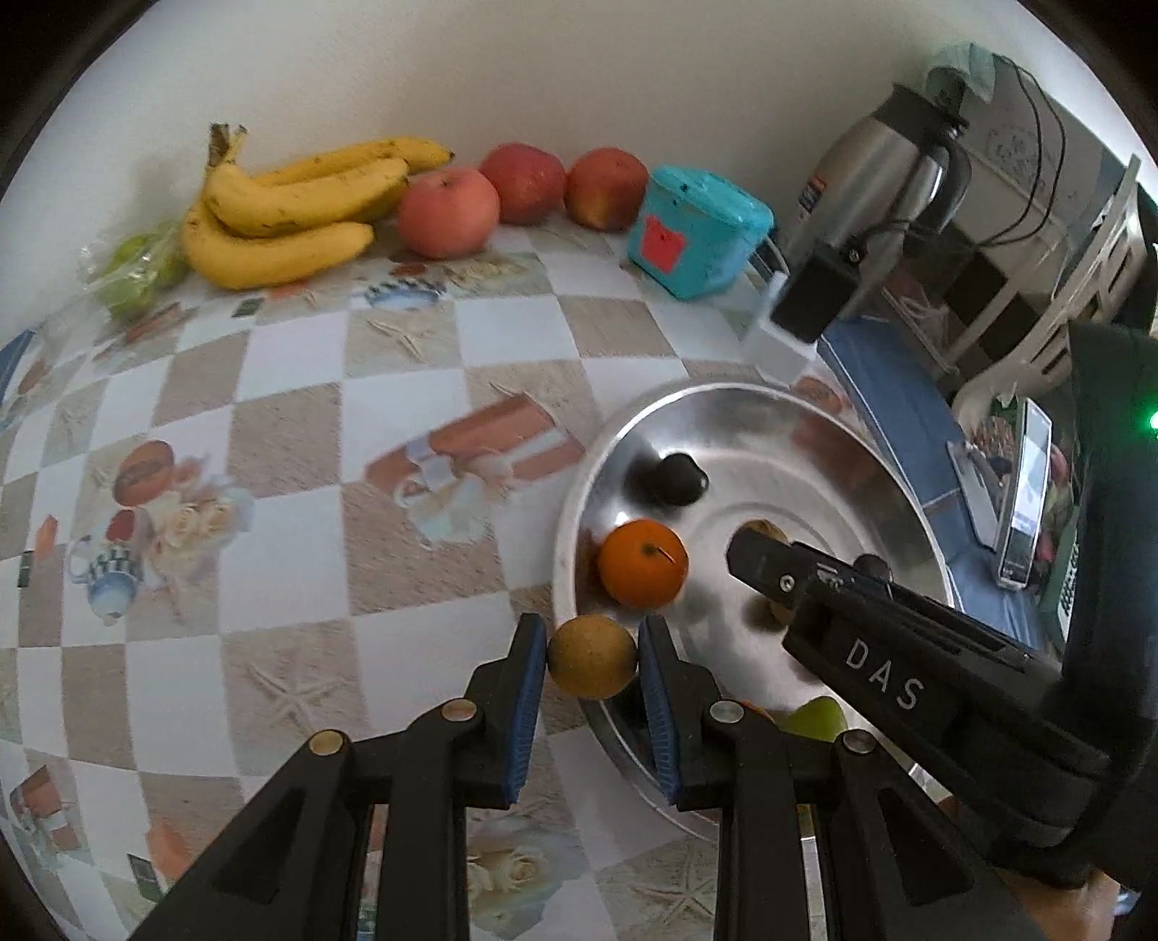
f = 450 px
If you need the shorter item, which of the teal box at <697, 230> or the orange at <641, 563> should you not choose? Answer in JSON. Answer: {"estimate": "the teal box"}
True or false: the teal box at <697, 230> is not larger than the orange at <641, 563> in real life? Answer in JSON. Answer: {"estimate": "false"}
